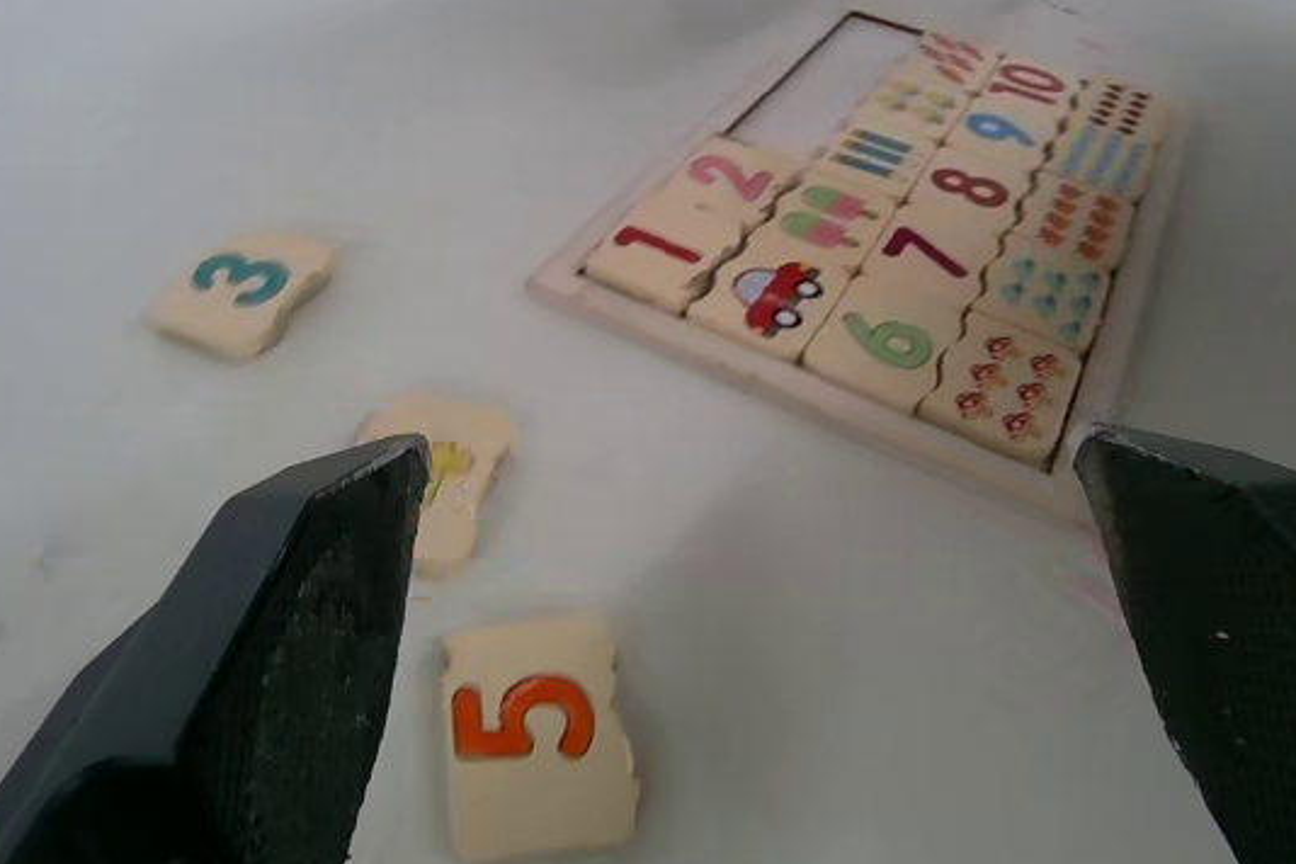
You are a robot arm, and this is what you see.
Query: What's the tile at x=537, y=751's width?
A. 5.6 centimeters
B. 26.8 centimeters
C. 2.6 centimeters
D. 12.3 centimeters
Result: C.
